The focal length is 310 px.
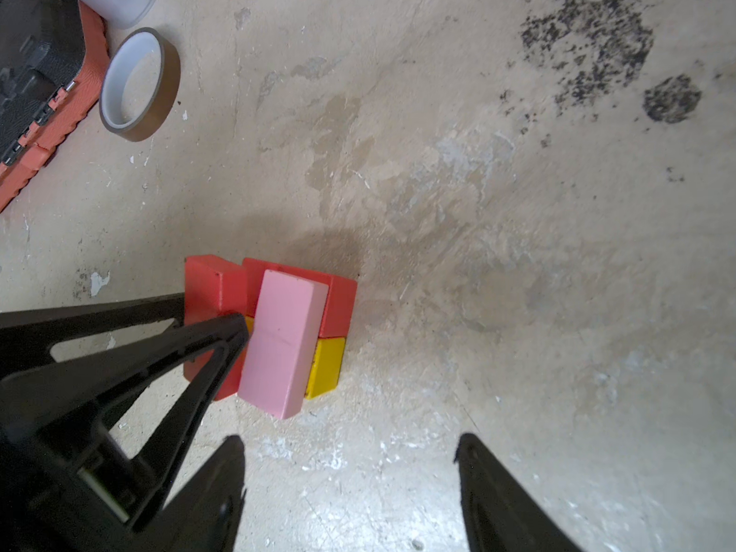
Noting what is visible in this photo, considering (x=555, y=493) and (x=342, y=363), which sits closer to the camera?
(x=555, y=493)

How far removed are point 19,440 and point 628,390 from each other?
198 millimetres

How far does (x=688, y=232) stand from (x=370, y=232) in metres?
0.135

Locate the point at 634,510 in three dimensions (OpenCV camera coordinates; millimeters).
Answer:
(103, 85, 130)

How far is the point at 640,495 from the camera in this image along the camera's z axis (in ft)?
0.425

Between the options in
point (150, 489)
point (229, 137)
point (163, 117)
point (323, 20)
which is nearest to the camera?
point (150, 489)

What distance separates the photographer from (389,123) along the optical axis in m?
0.186

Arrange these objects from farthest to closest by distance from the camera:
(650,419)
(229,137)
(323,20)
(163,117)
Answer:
(163,117), (229,137), (323,20), (650,419)

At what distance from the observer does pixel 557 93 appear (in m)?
0.156

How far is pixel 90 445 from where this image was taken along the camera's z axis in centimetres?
8.4

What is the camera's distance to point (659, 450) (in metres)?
0.129

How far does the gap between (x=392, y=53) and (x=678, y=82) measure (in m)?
0.135

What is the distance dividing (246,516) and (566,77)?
0.936 ft

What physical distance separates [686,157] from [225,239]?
0.249 meters

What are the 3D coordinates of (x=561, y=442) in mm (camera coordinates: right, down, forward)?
(82, 66, 140)

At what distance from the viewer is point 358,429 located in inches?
6.78

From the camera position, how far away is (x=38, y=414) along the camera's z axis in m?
0.073

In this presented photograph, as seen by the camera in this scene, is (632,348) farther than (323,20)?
No

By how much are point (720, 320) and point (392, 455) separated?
5.68 inches

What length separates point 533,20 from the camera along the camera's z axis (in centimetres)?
16.3

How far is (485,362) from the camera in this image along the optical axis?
0.154 m

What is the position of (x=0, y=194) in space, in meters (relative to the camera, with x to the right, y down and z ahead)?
(-0.429, -0.089, 0.339)
